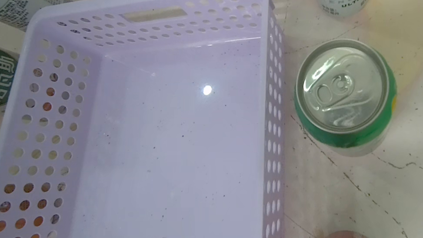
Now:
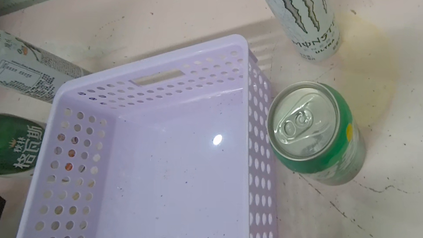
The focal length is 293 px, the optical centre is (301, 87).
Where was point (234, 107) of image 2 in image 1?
[240, 59]
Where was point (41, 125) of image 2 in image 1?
[13, 56]
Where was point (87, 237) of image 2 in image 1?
[69, 185]
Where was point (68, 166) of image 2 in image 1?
[46, 106]
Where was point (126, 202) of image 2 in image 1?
[114, 150]
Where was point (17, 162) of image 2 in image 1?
out of view
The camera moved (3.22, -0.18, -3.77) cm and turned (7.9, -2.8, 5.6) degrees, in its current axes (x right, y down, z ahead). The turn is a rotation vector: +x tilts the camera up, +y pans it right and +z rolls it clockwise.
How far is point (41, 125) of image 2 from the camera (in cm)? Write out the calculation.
Match in image 1: (13, 56)
Lens distortion: small
Without the rotation = (13, 56) rotated by (-7.9, 2.8, -5.6) degrees = (40, 123)
Shift in y = 123 − 125 = -2 px, too small to triangulate
Depth by eye ≈ 35.5 cm
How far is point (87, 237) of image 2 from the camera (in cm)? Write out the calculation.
Match in image 1: (69, 185)
Lens distortion: small, but non-square pixels can throw off triangulation
Depth by eye ≈ 34.6 cm
